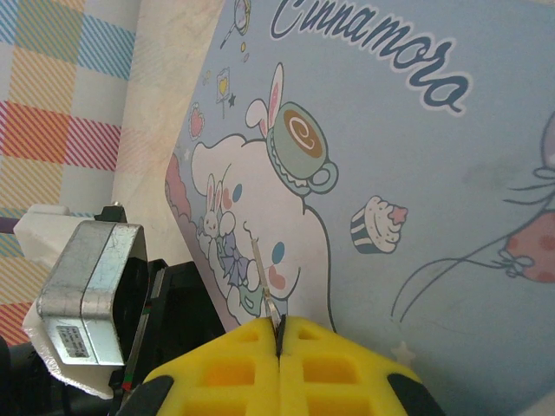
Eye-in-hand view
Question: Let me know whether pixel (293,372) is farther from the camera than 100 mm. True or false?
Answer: False

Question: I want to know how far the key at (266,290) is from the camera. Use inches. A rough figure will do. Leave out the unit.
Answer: 4

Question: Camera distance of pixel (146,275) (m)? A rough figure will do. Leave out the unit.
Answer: 0.16

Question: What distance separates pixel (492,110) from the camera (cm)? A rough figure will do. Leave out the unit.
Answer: 7

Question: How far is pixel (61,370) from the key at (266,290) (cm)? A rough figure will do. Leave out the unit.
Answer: 9

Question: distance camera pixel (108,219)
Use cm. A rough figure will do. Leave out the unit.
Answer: 14

